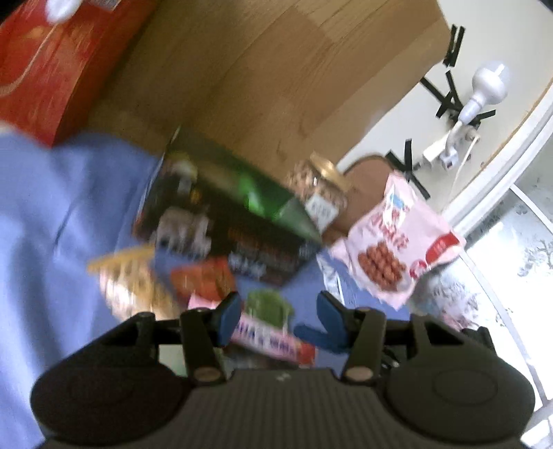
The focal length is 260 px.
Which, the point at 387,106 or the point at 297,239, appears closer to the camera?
the point at 297,239

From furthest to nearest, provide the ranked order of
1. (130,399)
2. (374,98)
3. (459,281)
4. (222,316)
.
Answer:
(459,281) → (374,98) → (222,316) → (130,399)

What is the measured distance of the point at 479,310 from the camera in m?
0.54

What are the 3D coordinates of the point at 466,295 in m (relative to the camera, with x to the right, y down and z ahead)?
(0.522, 0.165, 0.583)

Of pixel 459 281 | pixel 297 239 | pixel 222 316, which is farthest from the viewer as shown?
pixel 459 281

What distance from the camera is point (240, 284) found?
0.28m

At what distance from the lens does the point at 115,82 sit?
0.26m

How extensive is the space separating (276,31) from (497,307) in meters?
0.79

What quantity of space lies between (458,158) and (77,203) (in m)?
0.63

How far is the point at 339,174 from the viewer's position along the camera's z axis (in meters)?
0.39

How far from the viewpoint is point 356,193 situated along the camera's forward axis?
51.5cm

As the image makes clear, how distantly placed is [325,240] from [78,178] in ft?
1.58

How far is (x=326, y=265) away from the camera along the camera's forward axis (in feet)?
1.54

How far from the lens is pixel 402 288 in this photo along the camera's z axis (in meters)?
0.52

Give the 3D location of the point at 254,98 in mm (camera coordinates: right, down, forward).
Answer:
(-43, -213, 355)

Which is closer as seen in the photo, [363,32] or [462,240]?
[363,32]

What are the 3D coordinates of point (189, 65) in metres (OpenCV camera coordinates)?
(-0.133, -0.246, 0.290)

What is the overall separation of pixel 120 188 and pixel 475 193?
32.86 inches

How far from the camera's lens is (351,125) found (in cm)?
42.5

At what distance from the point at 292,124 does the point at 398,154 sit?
0.25 metres

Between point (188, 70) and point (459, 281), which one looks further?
point (459, 281)

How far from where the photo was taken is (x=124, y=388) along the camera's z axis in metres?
0.04

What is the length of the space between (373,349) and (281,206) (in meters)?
0.33
